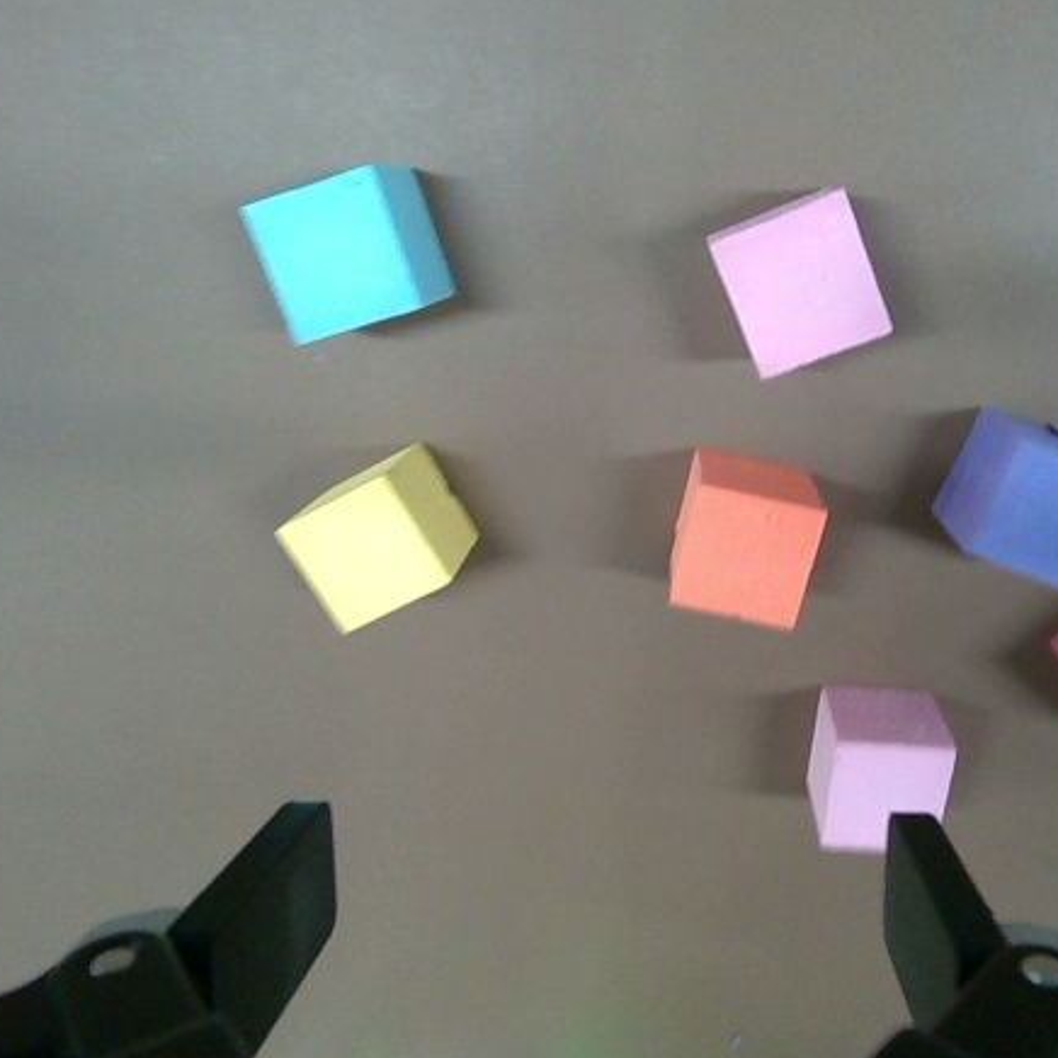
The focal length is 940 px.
A vertical line sweeps across the photo from left to right. Which does it reach last, the pink cube located at <882, 760> or the blue block located at <348, 241>?
the pink cube
If something were placed exactly halfway between the blue block located at <348, 241> and the pink cube located at <882, 760>, would it appear to the left of the blue block located at <348, 241>?
no
